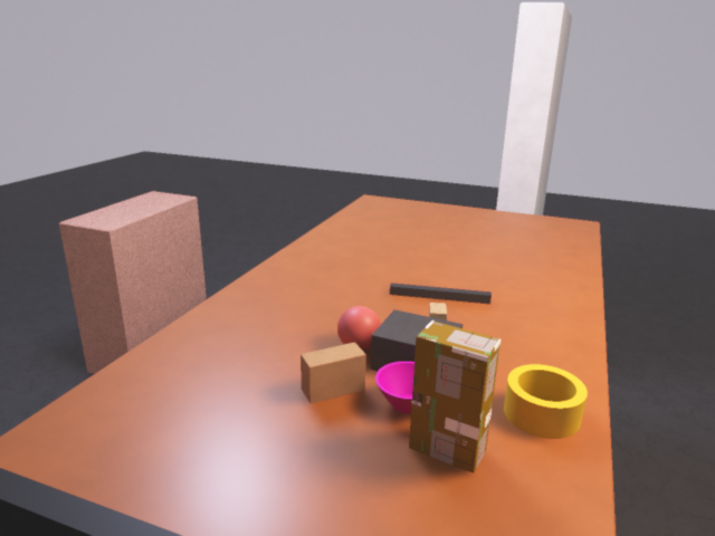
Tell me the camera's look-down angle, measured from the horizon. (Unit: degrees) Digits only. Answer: 22
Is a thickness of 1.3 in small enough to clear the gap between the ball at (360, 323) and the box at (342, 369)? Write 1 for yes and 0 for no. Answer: 1
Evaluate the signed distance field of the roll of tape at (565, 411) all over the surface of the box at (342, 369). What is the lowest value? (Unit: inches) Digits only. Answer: 7.7
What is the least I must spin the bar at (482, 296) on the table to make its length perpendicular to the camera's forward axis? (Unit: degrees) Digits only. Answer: 11
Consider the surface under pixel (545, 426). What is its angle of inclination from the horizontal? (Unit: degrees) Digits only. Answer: 90
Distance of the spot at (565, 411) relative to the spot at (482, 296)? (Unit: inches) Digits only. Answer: 15.7
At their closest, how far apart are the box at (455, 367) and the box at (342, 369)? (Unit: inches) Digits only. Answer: 4.5
